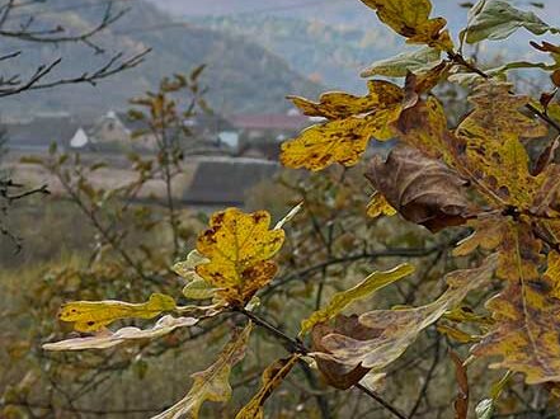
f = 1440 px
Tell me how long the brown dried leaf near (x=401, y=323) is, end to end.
99 mm

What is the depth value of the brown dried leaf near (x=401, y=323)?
703 mm

